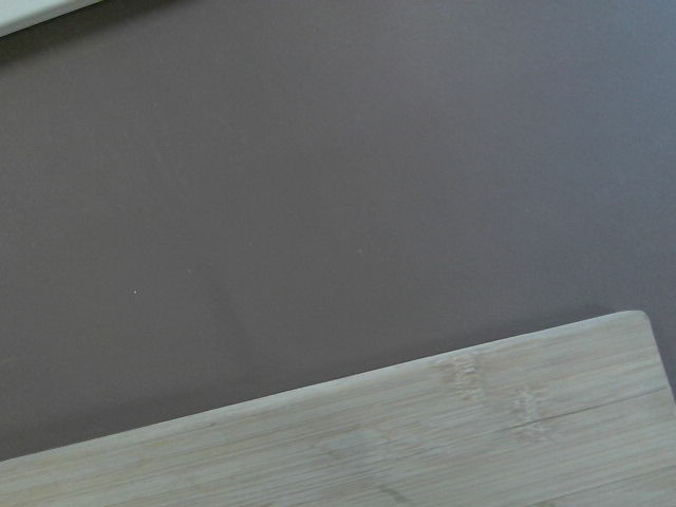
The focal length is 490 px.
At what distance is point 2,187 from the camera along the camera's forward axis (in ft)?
0.751

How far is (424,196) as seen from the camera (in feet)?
0.770

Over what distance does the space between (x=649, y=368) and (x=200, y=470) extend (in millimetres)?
194

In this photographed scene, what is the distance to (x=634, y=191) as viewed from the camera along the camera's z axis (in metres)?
0.237

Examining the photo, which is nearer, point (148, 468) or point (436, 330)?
point (148, 468)

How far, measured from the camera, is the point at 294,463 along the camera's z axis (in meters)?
0.199

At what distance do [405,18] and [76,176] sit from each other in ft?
0.586

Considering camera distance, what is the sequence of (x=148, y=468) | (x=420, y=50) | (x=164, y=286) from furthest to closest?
(x=420, y=50) → (x=164, y=286) → (x=148, y=468)

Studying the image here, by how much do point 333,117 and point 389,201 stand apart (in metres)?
0.049

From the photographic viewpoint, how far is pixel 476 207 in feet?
0.769

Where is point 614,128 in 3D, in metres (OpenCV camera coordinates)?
(0.136, -0.063, 0.242)

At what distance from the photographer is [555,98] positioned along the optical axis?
24.4cm

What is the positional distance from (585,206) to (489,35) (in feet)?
0.323

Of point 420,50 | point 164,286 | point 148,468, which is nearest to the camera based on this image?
point 148,468

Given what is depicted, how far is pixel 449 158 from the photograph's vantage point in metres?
0.238

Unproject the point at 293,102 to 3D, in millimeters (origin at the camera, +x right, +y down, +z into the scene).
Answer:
(-22, -75, 240)

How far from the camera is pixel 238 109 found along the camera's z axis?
23.9cm

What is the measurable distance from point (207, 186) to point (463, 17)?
0.154 metres

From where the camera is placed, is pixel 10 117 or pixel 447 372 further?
pixel 10 117

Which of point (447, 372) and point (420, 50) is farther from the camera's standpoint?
point (420, 50)

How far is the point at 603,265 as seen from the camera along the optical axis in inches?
9.09

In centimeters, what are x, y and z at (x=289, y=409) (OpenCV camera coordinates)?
(-2.0, 6.3, 20.3)

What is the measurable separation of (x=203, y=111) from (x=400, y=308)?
0.134 m
